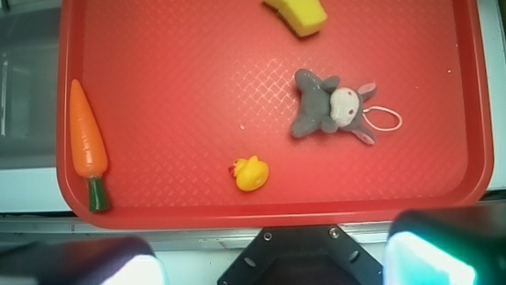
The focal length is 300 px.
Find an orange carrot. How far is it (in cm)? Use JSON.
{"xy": [88, 141], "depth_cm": 26.8}
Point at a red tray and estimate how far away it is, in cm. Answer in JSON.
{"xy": [166, 61], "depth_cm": 29.2}
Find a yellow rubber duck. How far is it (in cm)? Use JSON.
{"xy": [249, 172], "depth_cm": 26.3}
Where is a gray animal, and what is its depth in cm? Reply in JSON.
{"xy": [332, 104], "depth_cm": 25.7}
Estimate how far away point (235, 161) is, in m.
0.286
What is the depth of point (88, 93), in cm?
28.9
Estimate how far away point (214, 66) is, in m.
0.292
